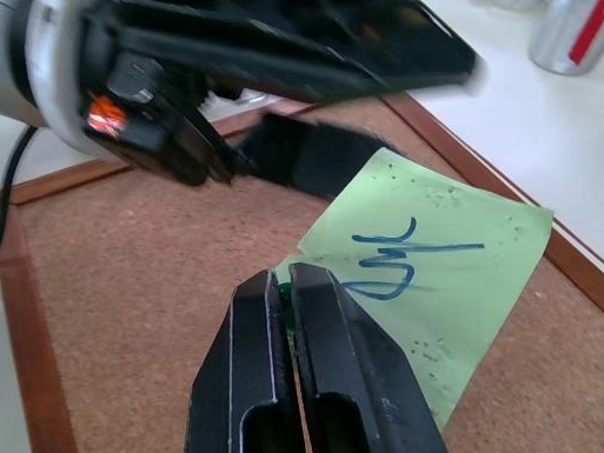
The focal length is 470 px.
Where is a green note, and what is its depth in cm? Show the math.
Position in the image: (436, 254)
Endpoints: (319, 218), (502, 323)
Size in the image = sqrt((502 - 319)^2 + (323 - 218)^2) = 211 px
Actual size: about 5.1 cm
Depth = focal length * actual size / size in the image = 470 * 5.1 / 211 = 11.4 cm
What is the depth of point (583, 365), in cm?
21.9
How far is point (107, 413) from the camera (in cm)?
20.5
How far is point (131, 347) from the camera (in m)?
0.22
